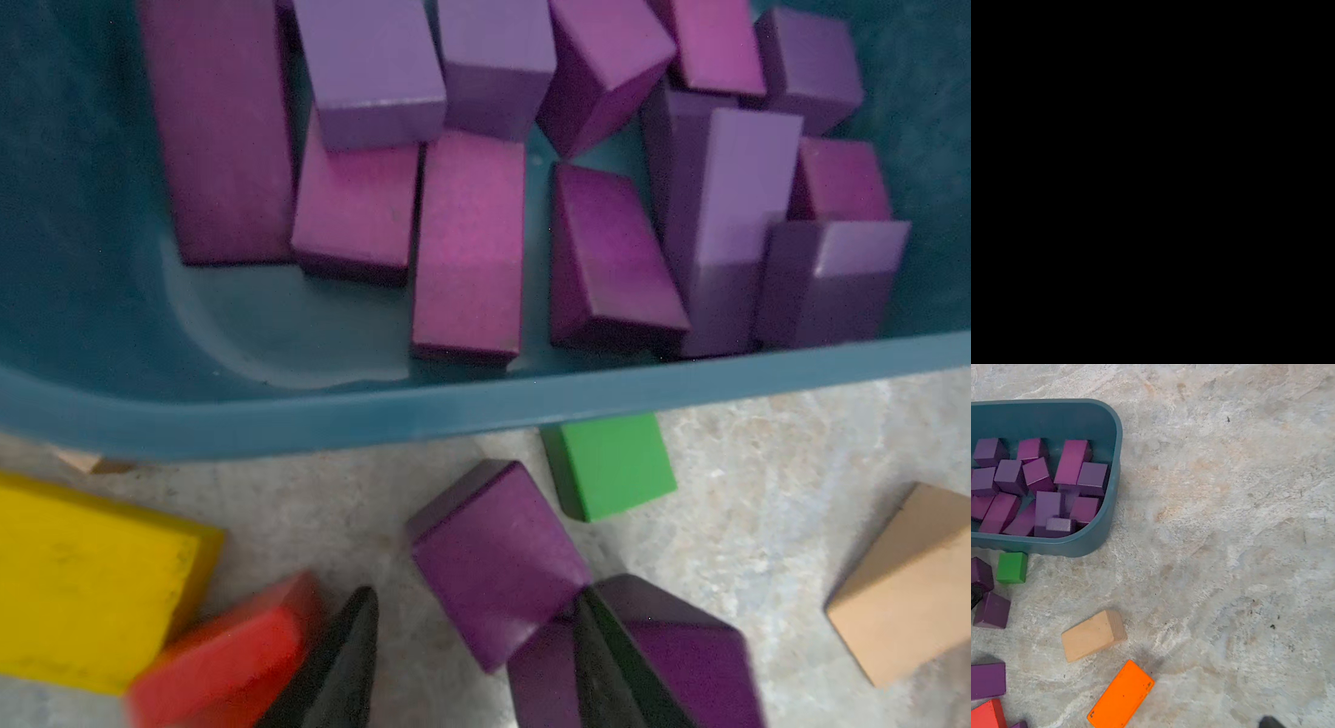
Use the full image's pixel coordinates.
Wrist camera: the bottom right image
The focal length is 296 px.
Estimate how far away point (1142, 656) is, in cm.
30.2
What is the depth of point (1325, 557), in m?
0.303
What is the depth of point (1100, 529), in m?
0.299
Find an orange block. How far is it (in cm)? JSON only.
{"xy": [1120, 702], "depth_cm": 26.6}
